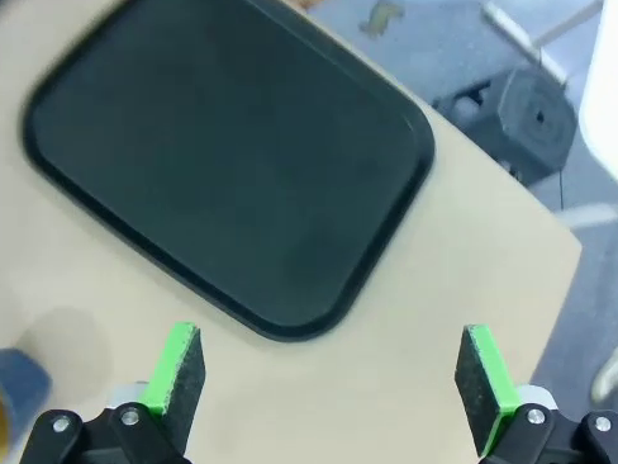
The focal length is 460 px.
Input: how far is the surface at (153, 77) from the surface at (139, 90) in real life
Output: Taking depth into account, the surface at (139, 90) and the surface at (153, 77) are 1.8 centimeters apart.
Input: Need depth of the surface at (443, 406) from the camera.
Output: The depth of the surface at (443, 406) is 42.8 centimeters.
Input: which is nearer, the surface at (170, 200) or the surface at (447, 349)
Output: In the depth comparison of the surface at (170, 200) and the surface at (447, 349), the closer one is the surface at (170, 200).
